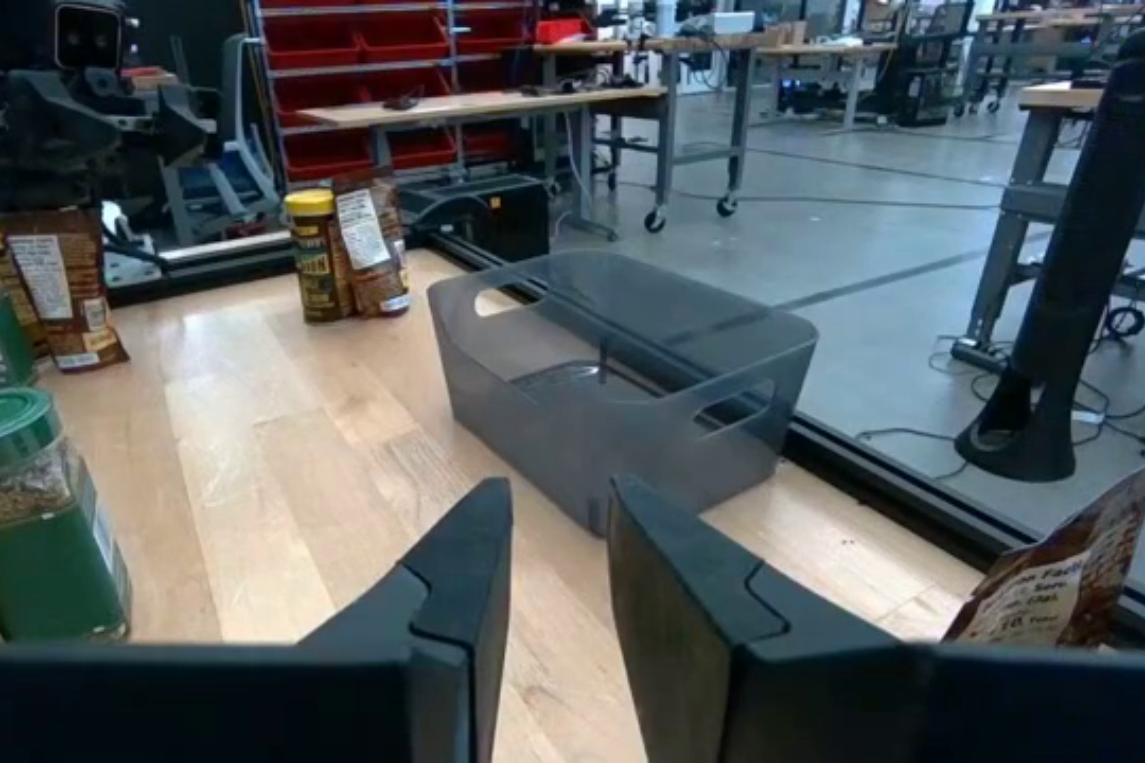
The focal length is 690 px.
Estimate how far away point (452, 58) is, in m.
3.560
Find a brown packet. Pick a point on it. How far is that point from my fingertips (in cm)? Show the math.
Where the fingertips would meet: pixel (557, 502), depth ≈ 10.9 cm
Brown packet: pixel (51, 240), depth ≈ 49.9 cm
Forward = object depth - fingertip depth = 49.9 - 10.9 = 39.0 cm
Right of the fingertips ≈ -33.2 cm
Down from the fingertips ≈ -12.5 cm
Distance = √(forward² + right² + down²) = √(39.0² + (-33.2)² + (-12.5)²) = 52.7 cm
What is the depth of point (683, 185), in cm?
446.1
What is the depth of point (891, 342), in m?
2.447
